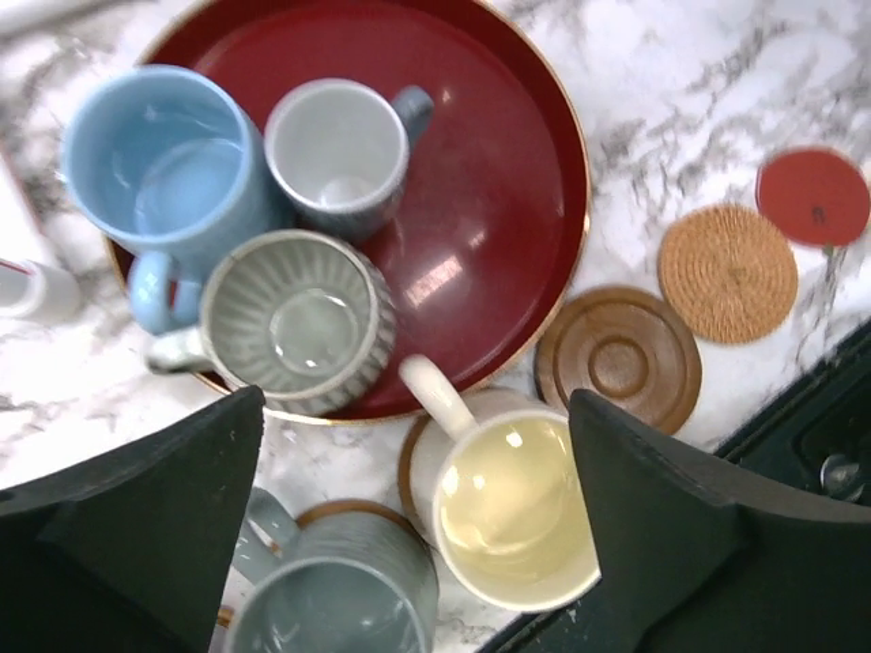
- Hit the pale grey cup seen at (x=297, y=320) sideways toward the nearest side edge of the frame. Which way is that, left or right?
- Left.
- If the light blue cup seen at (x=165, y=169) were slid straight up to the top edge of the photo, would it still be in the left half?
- Yes.
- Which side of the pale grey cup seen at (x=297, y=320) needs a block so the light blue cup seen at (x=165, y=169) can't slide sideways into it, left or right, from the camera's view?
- Left.
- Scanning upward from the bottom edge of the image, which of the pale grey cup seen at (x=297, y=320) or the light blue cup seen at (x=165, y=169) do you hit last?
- The light blue cup.
